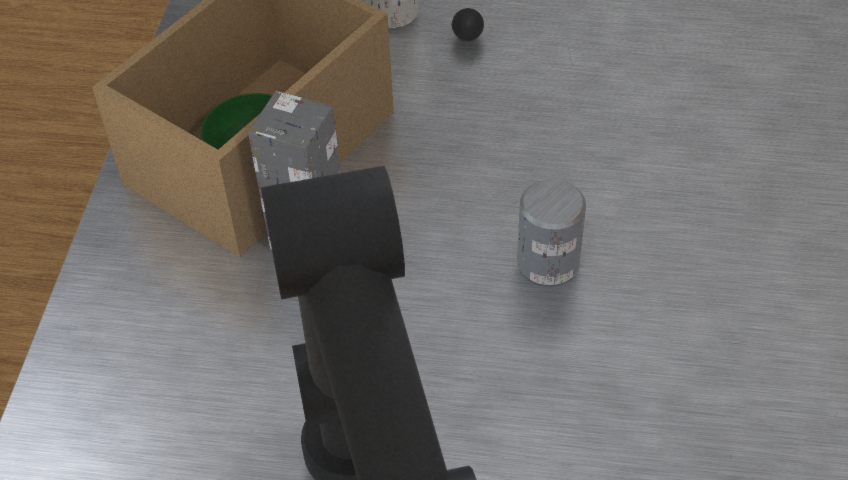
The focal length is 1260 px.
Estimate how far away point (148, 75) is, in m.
1.52
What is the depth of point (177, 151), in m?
1.43
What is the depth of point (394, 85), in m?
1.70
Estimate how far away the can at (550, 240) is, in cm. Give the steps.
True size ~ 12.4 cm
Edge pixels: (548, 284), (553, 180)
Apparent size = sqrt((553 - 548)**2 + (284 - 180)**2) = 104 px
Depth = focal length * true size / apparent size = 1260 * 12.4 / 104 = 150.2 cm
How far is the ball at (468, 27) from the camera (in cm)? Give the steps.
True size ~ 4.3 cm
Edge pixels: (468, 8), (468, 40)
Apparent size = 40 - 8 = 32 px
Depth = focal length * true size / apparent size = 1260 * 4.3 / 32 = 169.3 cm
